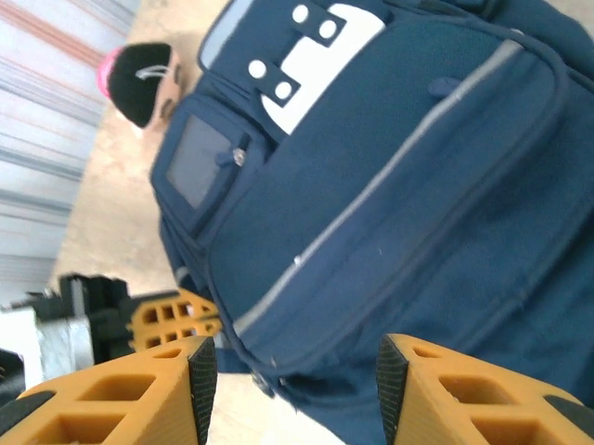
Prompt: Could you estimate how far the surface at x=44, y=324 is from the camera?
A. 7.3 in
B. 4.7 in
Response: A. 7.3 in

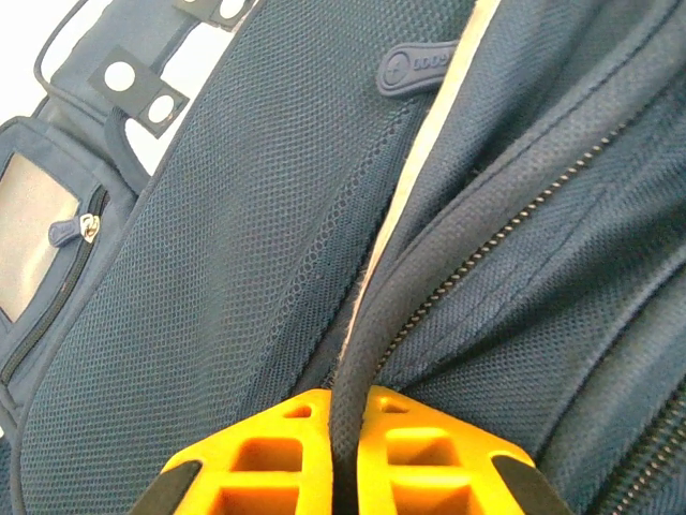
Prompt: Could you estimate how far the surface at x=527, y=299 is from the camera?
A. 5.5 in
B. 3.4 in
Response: B. 3.4 in

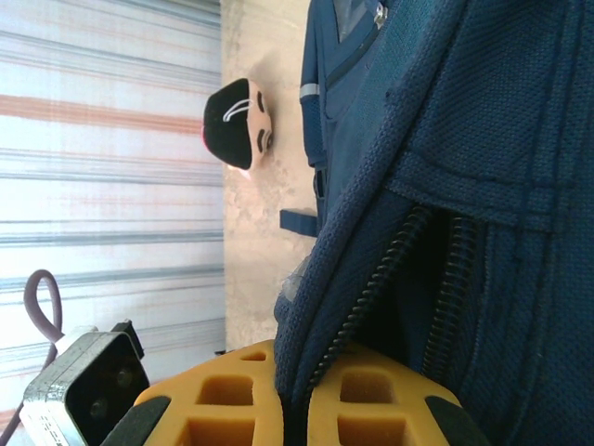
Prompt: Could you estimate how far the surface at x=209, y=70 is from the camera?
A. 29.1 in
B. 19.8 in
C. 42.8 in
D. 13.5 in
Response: A. 29.1 in

